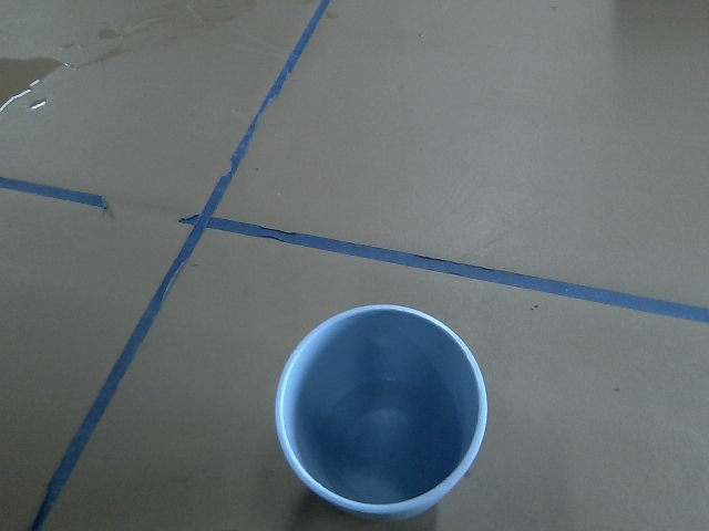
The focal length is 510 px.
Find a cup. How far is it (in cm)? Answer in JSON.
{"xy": [382, 398], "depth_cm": 26.7}
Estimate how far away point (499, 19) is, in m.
0.485
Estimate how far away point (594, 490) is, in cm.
26.1
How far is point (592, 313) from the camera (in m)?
0.314
